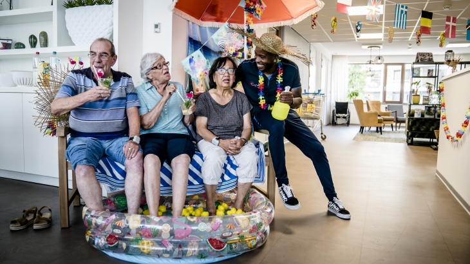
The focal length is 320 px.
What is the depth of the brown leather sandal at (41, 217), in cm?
213.7
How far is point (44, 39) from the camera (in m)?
3.34
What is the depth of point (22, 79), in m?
3.26
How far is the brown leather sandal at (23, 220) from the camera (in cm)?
212.9
